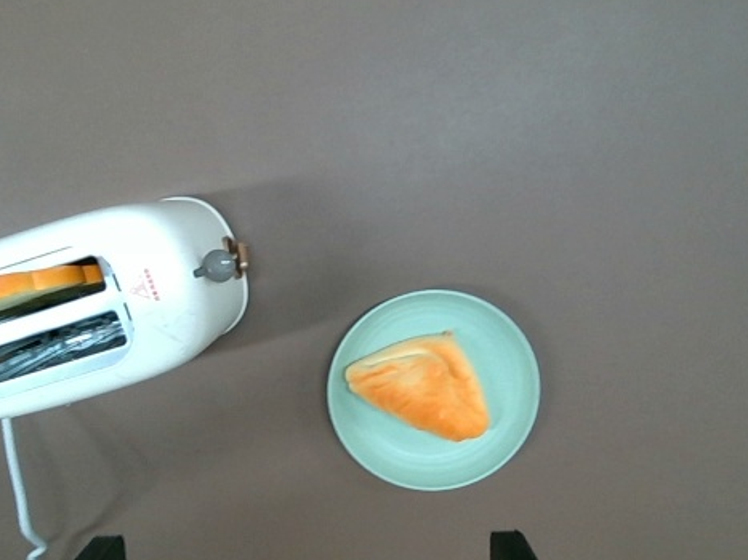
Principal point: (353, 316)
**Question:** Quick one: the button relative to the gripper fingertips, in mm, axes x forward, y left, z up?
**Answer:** (293, 90, 90)

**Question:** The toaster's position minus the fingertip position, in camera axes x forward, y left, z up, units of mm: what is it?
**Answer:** (280, 125, 71)

